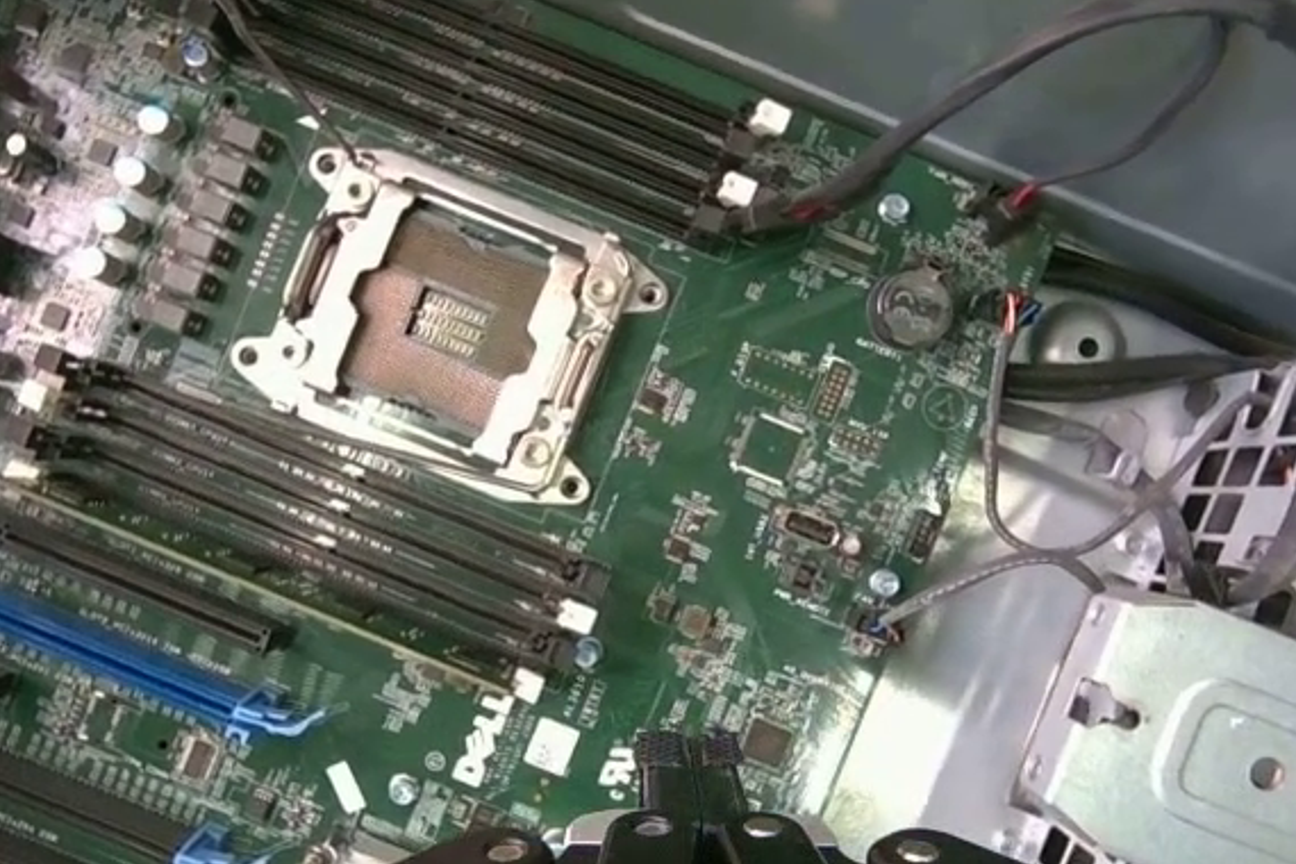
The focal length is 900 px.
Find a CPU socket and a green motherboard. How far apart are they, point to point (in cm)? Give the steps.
CPU socket: pixel (446, 324), depth: about 24.0 cm
Green motherboard: pixel (769, 453), depth: about 24.3 cm
Gap across the image: about 9.4 cm
Depth gap = 24.3 - 24.0 = 0.3 cm
Distance = sqrt(gap across the image^2 + depth gap^2) = sqrt(9.4^2 + 0.3^2) = 9.4 cm
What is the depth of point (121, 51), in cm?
24.2
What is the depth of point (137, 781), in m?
0.24
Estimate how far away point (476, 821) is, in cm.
24.2
